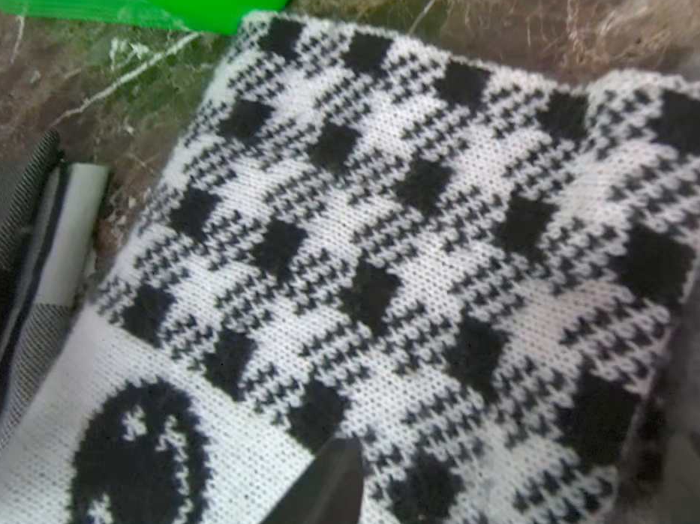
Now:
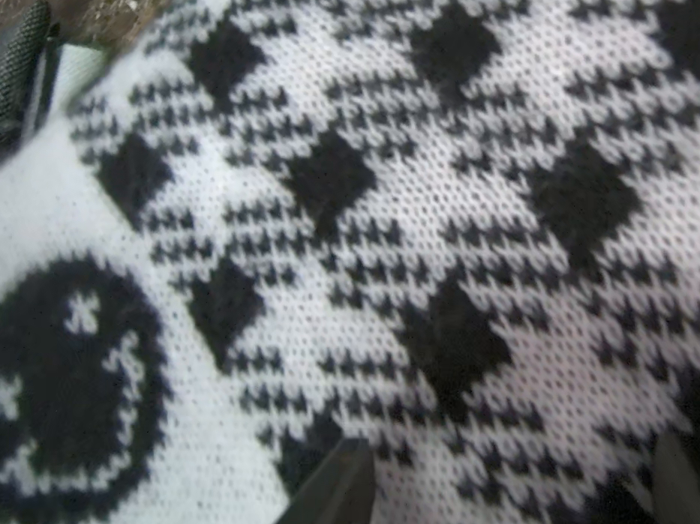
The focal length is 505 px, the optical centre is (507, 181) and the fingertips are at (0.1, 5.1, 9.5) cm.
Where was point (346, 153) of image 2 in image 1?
[285, 227]
